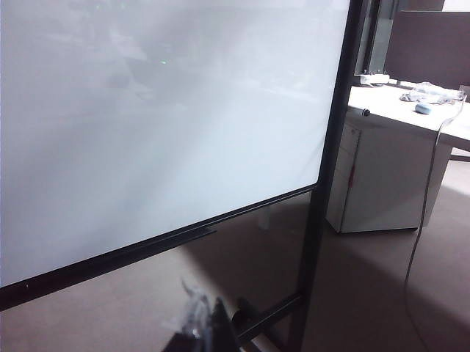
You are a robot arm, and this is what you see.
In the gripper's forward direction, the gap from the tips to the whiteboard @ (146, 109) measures 36.2 centimeters.
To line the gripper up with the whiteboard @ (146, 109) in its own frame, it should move 11.9 centimeters left and 5.6 centimeters down.
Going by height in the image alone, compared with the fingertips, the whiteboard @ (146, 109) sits higher.
